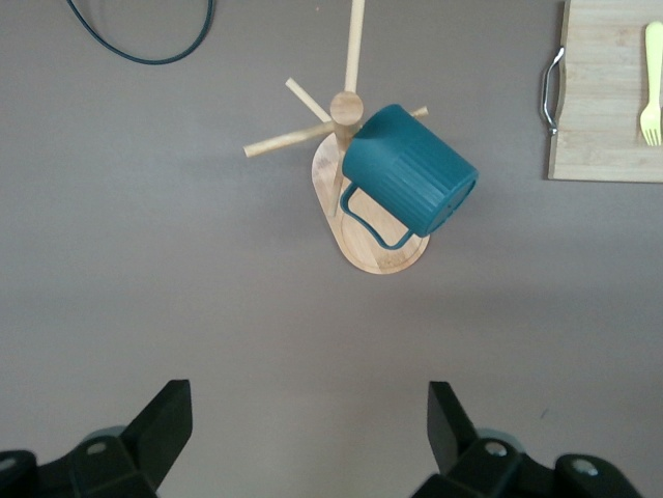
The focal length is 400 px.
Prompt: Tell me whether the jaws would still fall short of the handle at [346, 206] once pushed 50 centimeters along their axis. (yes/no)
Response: no

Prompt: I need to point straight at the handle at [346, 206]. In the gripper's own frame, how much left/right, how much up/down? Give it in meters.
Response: right: 0.022, up: 0.088

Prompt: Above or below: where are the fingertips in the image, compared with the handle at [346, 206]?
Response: below

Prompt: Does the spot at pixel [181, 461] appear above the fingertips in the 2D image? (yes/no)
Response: no

